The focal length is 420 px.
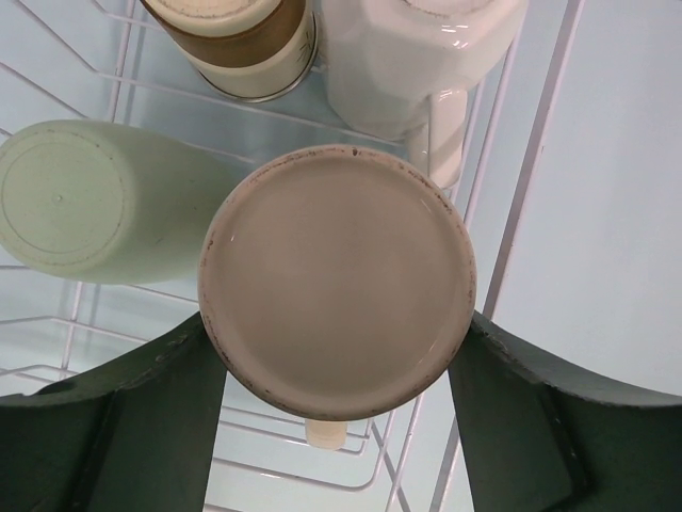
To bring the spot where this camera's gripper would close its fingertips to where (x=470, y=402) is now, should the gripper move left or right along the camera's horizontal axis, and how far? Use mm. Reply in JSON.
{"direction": "right", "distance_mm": 37}

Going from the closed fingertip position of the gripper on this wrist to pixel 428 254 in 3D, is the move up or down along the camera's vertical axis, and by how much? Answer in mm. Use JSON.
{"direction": "up", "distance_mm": 19}

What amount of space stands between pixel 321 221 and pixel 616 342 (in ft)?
0.83

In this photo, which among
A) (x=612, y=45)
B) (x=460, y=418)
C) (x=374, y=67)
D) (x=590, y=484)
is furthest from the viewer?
(x=612, y=45)

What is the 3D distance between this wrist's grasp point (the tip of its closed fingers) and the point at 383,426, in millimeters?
163

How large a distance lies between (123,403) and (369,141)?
216mm

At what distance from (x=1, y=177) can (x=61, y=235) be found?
0.087 feet

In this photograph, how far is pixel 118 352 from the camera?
0.902 feet

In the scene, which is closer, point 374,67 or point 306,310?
point 306,310

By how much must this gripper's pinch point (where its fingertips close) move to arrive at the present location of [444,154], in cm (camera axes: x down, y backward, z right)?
(-6.4, -3.4, 4.6)

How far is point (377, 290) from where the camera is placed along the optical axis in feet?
0.36

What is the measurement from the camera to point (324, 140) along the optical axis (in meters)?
0.26

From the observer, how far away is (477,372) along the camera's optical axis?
0.11 metres

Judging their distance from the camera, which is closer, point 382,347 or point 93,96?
point 382,347

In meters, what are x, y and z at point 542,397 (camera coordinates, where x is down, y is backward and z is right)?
(0.024, -0.072, 0.035)

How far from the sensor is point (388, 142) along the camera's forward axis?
25.2cm

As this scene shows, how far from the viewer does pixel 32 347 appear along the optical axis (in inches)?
10.83

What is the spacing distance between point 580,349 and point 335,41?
0.24m

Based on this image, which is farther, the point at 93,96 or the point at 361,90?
the point at 93,96

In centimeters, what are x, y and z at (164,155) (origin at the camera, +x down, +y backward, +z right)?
(-4.2, -16.8, -7.3)

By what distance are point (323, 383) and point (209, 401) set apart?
33mm

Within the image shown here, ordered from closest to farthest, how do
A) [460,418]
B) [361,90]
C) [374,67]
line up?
1. [460,418]
2. [374,67]
3. [361,90]

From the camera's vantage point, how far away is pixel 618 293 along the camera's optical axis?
26.7 cm

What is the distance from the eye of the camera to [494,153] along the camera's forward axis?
0.26m

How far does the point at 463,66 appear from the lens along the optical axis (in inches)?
5.80

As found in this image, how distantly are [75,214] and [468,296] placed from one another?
131 mm

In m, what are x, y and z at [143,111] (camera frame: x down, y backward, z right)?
(-0.093, -0.259, -0.126)
